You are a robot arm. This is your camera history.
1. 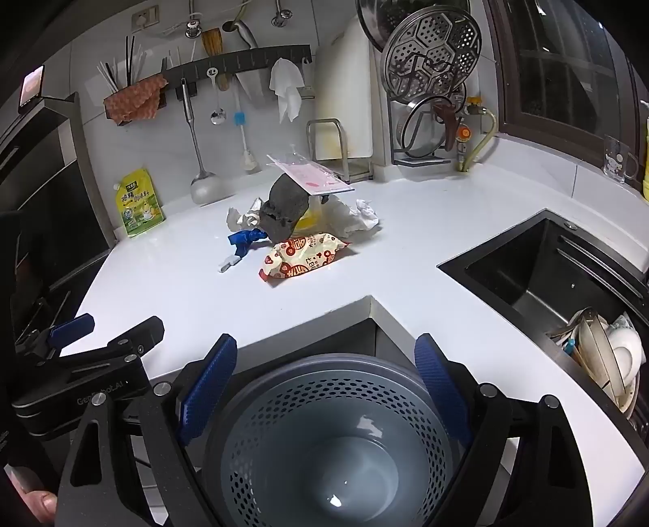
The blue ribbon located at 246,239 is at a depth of 0.351 meters.
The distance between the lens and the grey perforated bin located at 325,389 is 0.305 meters.
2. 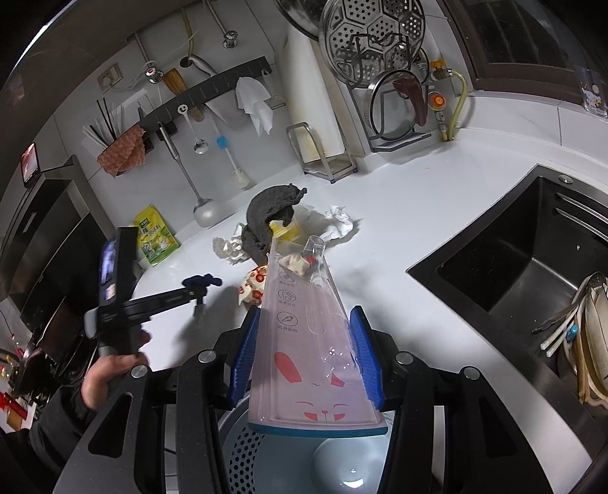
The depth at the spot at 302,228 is 0.369 meters.
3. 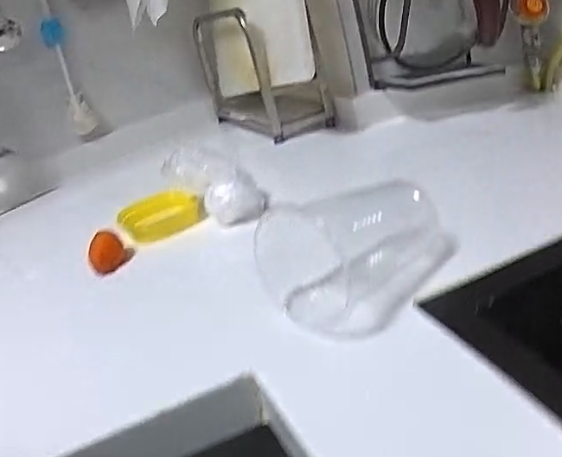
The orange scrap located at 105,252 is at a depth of 0.402 meters.
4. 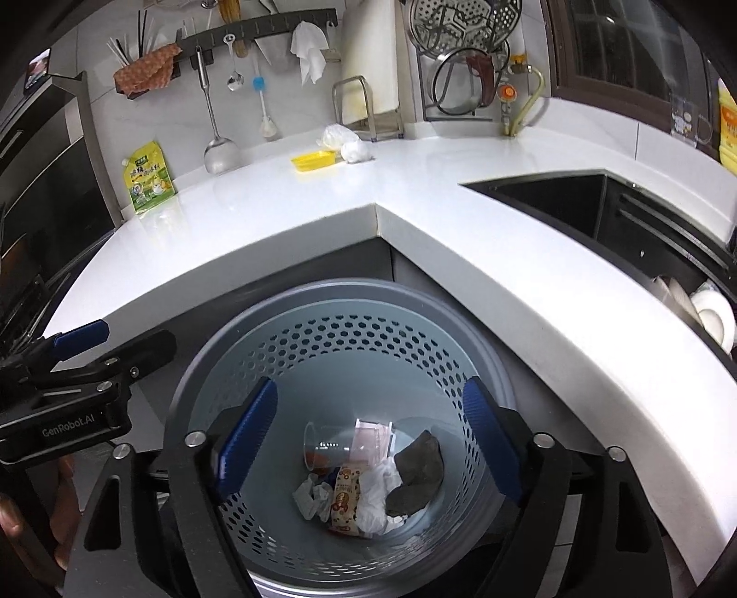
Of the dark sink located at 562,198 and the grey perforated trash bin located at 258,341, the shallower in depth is the grey perforated trash bin.
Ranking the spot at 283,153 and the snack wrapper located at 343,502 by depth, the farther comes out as the spot at 283,153.
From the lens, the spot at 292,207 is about 0.270 meters away.
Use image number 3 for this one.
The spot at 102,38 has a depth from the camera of 0.710 meters.
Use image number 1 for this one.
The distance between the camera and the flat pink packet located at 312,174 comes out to 0.301 meters.
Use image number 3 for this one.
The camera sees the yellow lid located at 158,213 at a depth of 0.473 meters.
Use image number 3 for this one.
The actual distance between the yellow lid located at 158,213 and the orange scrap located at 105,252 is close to 0.082 meters.
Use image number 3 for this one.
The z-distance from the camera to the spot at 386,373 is 0.238 meters.
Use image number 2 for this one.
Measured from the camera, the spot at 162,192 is 0.627 meters away.
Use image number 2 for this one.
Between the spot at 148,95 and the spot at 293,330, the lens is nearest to the spot at 293,330.
